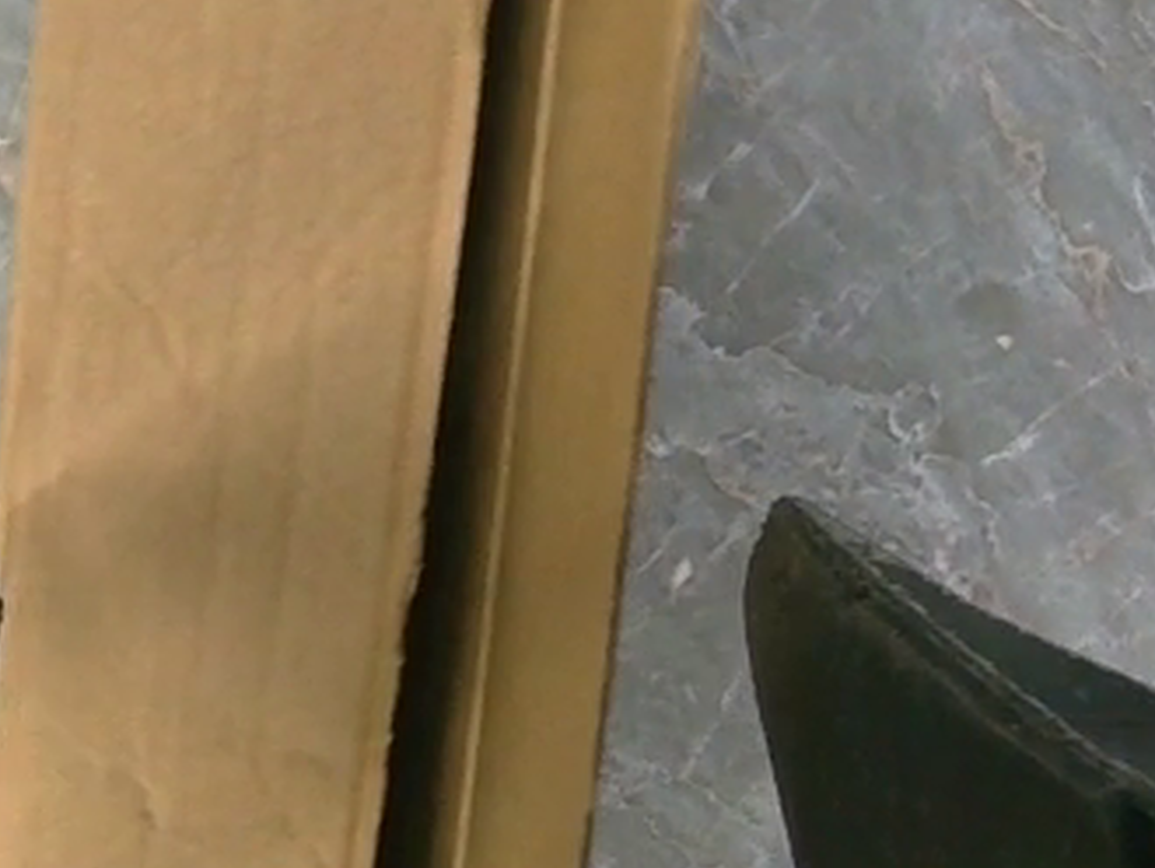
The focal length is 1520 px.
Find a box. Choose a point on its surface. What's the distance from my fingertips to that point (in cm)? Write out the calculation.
Where the fingertips would meet: pixel (368, 529), depth ≈ 15.0 cm
Box: pixel (323, 372), depth ≈ 16.6 cm
Forward = object depth − fingertip depth = 16.6 − 15.0 = 1.6 cm
Right of the fingertips ≈ -0.5 cm
Down from the fingertips ≈ -1.5 cm
Total distance = √(forward² + right² + down²) = √(1.6² + (-0.5)² + (-1.5)²) = 2.2 cm
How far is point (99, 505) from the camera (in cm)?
16.7
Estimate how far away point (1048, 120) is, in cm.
27.7
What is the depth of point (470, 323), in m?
0.17
